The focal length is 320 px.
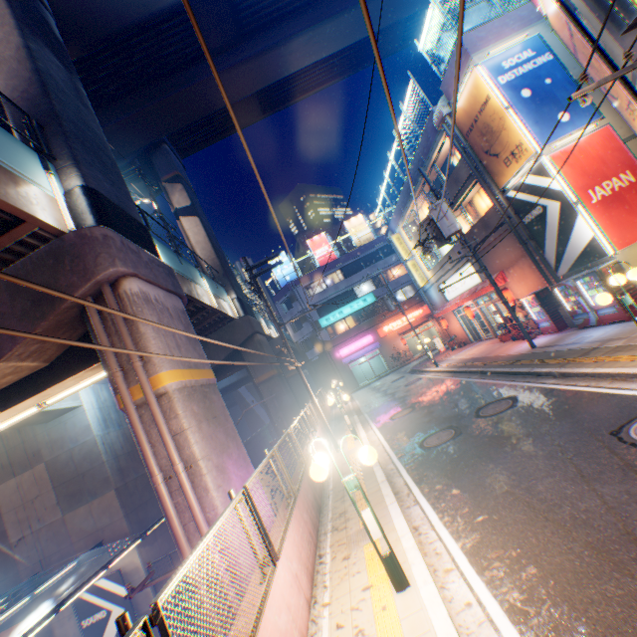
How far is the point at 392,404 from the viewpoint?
1897cm

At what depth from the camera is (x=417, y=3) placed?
23.8 meters

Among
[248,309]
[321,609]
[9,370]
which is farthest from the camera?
[248,309]

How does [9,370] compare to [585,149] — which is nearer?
[9,370]

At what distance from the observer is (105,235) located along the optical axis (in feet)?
27.1

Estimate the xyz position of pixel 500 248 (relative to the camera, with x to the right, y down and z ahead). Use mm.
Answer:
(9847, -3804, 17266)

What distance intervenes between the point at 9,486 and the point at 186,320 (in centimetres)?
1653

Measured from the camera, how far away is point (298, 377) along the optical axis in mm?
35062

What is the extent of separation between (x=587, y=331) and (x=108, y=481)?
23.5 metres

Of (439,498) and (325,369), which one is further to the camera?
(325,369)

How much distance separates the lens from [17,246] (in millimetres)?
8039

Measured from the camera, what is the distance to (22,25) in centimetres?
1005

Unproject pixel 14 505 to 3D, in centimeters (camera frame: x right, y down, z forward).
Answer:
(-1626, 998, 1703)

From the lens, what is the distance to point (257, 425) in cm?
6569

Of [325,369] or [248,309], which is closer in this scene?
[248,309]

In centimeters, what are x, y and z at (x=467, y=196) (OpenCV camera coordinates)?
(850, -697, 1820)

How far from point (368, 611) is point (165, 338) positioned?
7.29 m

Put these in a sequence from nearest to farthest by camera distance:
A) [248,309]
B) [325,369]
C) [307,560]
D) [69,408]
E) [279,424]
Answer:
[307,560], [69,408], [279,424], [248,309], [325,369]

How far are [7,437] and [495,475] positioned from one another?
23.8 metres

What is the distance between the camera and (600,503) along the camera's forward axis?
456 centimetres

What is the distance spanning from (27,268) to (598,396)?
46.7ft

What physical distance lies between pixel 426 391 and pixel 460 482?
36.5 feet

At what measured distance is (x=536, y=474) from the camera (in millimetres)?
5910
